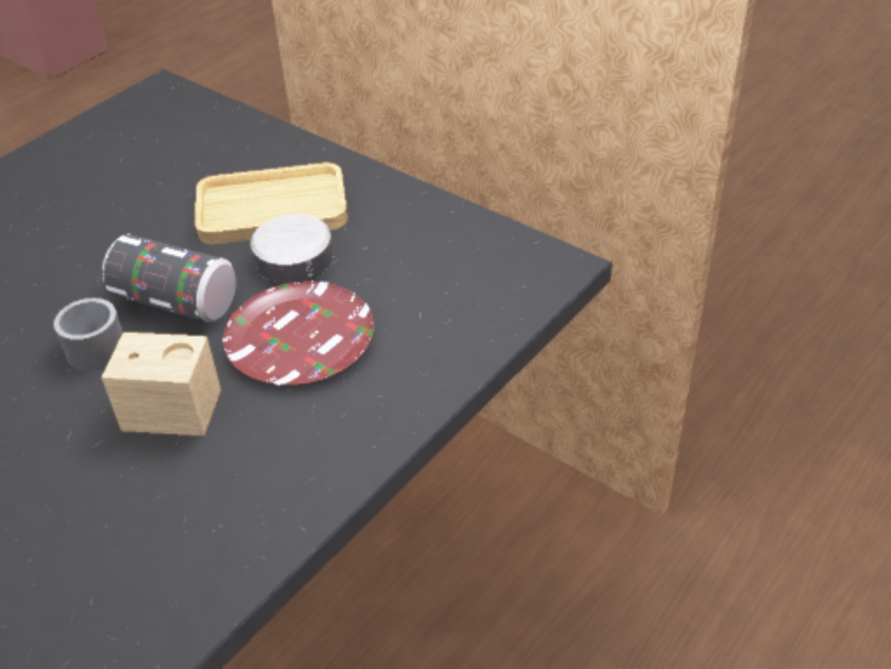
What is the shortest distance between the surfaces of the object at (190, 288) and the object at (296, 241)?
33 mm

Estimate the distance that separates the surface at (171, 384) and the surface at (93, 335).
136 mm

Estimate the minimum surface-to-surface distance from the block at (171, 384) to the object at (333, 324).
23 mm

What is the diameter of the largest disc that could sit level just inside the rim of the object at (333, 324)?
147 mm

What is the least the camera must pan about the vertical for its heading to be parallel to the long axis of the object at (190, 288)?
65 degrees

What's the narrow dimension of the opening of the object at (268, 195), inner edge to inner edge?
96 mm

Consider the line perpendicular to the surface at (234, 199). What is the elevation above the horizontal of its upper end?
90 degrees

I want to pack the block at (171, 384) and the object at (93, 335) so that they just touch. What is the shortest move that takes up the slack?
46 mm

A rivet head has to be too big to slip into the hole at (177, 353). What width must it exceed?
29 mm

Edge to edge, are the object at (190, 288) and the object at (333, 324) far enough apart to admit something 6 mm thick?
yes

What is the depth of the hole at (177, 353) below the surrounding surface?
8 mm

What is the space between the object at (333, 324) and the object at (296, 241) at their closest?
6 mm

